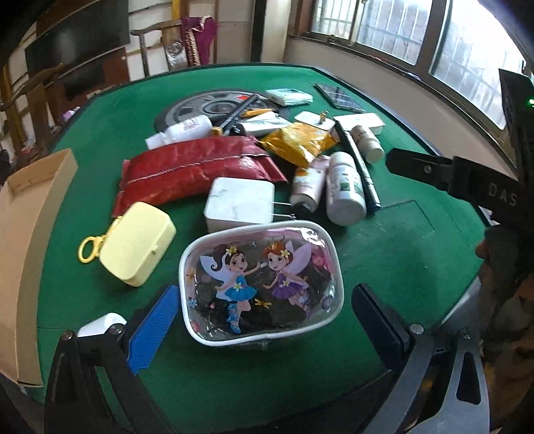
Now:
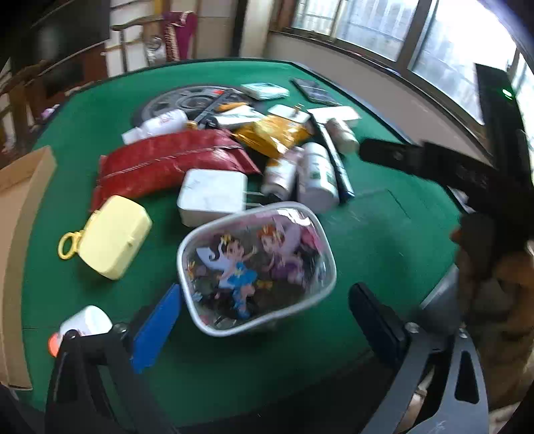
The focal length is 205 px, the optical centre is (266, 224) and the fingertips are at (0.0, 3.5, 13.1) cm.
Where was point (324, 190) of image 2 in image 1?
[353, 201]
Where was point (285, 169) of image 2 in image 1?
[313, 179]
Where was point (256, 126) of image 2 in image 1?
[282, 133]
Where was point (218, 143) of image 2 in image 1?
[245, 150]
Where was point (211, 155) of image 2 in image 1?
[238, 163]
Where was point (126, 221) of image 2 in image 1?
[150, 228]
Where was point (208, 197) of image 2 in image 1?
[235, 207]
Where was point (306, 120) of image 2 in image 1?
[332, 127]
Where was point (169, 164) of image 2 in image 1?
[195, 171]
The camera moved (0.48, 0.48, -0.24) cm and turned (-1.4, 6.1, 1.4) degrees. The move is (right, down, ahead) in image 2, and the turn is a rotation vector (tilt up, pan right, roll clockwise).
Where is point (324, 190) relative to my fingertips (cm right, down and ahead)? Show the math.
Match in image 1: (353, 201)
Lens distortion: small
Without the rotation = (353, 201) rotated by (1.4, -6.1, -1.4) degrees = (328, 195)
Disparity in y = 195 - 190 = 5 px, too small to triangulate
Depth ≈ 17.0 cm
Right of the camera ≈ 5.1 cm
Down from the camera ≈ -3.0 cm
From the fingertips = (right, down, depth) - fingertips = (5.1, -3.0, 17.0) - (0.0, 3.5, 13.1) = (5.1, -6.5, 3.9) cm
Is that point where the fingertips would close? no
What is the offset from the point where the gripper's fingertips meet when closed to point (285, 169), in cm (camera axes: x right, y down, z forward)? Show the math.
Match in image 1: (313, 179)
Lens distortion: small
Without the rotation = (313, 179) rotated by (1.4, -6.1, -1.4) degrees = (290, 174)
Disparity in x = 290 - 285 = 5 px, too small to triangulate
Depth ≈ 19.6 cm
Right of the camera ≈ 1.9 cm
Down from the camera ≈ -5.4 cm
From the fingertips = (right, down, depth) - fingertips = (1.9, -5.4, 19.6) - (0.0, 3.5, 13.1) = (1.9, -8.9, 6.5) cm
Is that point where the fingertips would close? no
